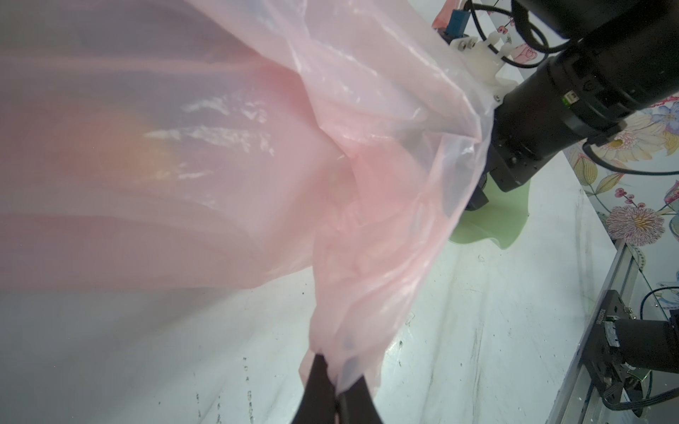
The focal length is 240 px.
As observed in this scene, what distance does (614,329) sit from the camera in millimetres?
364

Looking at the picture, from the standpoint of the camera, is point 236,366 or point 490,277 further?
point 490,277

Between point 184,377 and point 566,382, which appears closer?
point 184,377

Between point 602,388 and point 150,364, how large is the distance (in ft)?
1.739

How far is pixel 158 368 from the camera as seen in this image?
0.444ft

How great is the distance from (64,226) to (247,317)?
11.4cm

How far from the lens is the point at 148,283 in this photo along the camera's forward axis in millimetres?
144

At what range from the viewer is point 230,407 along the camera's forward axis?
0.476 ft

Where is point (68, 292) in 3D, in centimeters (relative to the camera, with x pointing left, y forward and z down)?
(14.4, 12.8, 4.3)

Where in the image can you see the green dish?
(492, 227)

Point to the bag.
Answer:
(257, 147)

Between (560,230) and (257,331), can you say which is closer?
(257,331)

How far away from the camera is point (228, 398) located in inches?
5.74

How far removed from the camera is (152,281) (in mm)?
145

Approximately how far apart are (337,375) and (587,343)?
1.587ft

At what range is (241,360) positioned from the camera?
0.154 meters

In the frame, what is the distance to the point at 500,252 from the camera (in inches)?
12.59

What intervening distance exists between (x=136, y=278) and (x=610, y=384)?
1.831 ft

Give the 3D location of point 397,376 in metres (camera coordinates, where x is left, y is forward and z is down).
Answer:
(-0.052, 0.201, 0.134)
